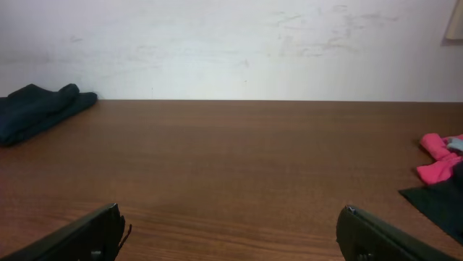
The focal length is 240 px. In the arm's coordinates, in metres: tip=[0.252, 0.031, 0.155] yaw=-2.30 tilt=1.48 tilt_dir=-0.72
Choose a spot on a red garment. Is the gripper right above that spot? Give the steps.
Red garment: at (439, 157)
Spot straight below the gripper: below the picture
Offset right in the picture ≈ 0.312 m
Offset up in the picture ≈ 0.228 m
Picture right, in the arm's axes = (cos(yaw), sin(yaw)) = (cos(-2.30), sin(-2.30)) = (-0.666, -0.746)
Picture up, in the arm's axes = (-sin(yaw), cos(yaw)) = (0.746, -0.666)
Move = offset right × picture right + offset up × picture up = 0.312 × (-0.666, -0.746) + 0.228 × (0.746, -0.666) = (-0.038, -0.385) m
New position = tip + move = (0.252, 0.031) + (-0.038, -0.385) = (0.214, -0.354) m
Distance to move = √((-0.038)² + (-0.385)²) = 0.387 m
Lined up (within 0.02 m)? 0.387 ≥ 0.02, so no
